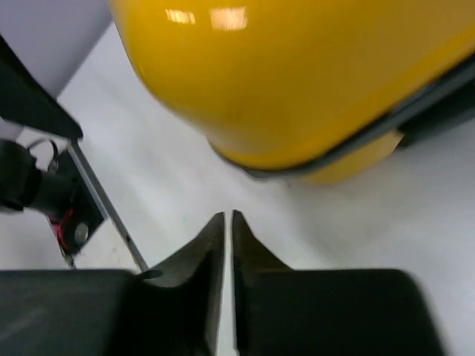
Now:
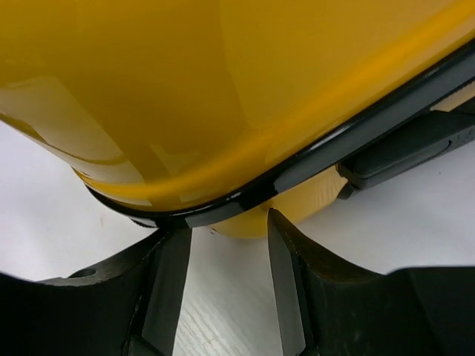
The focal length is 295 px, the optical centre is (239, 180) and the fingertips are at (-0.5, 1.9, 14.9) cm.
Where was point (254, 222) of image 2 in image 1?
[328, 175]
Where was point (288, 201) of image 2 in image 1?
[353, 159]
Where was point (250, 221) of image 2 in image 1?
[325, 174]
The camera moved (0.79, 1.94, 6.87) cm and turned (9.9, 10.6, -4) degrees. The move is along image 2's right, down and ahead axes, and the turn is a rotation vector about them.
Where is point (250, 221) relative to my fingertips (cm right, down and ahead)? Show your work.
Match in image 1: (325, 174)
Lens distortion: too large to triangulate
Estimated depth ≈ 16.0 cm
Right of the camera = (x − centre x) × depth ÷ focal length = (250 − 239) × 16.0 ÷ 295 = 0.6 cm
Down from the camera = (y − centre y) × depth ÷ focal length = (221 − 180) × 16.0 ÷ 295 = 2.2 cm
Offset = (right, down, depth) − fingertips = (0.6, 2.2, 16.0) − (-0.5, 1.9, 14.9) = (1.1, 0.3, 1.1) cm
Between the fingers? maybe
